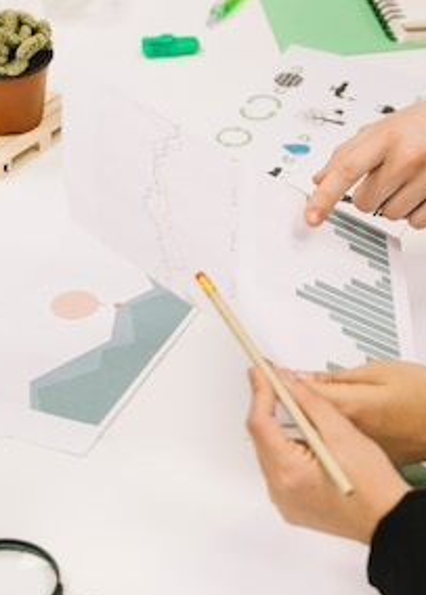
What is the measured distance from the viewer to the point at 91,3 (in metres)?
1.49

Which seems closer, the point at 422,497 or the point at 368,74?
the point at 422,497

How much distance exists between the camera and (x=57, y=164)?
1.28 m

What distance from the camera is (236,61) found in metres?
1.41

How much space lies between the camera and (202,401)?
1.03 metres

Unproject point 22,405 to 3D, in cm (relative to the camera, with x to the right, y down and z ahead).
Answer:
(-14, 8, 102)

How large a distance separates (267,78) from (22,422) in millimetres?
525

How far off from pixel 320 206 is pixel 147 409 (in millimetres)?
212

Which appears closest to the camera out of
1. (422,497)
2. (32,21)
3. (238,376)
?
(422,497)

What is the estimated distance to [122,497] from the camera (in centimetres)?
95

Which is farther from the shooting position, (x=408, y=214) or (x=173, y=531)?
(x=408, y=214)

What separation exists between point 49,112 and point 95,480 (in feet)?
1.53

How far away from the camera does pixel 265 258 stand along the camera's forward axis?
41.0 inches

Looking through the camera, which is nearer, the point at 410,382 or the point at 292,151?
the point at 410,382

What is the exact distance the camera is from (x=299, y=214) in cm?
109

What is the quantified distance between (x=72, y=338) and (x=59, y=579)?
0.24 metres

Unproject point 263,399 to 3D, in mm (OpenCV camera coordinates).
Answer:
(34, 69, 921)

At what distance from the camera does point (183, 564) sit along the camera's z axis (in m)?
0.90

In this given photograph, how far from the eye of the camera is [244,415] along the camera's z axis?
3.34 feet

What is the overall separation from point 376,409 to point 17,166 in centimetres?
48

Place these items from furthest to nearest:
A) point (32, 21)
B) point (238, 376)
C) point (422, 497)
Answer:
point (32, 21), point (238, 376), point (422, 497)

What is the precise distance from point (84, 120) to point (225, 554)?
376mm

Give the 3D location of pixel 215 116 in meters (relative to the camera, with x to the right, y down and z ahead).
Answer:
(0.00, -0.18, 1.32)
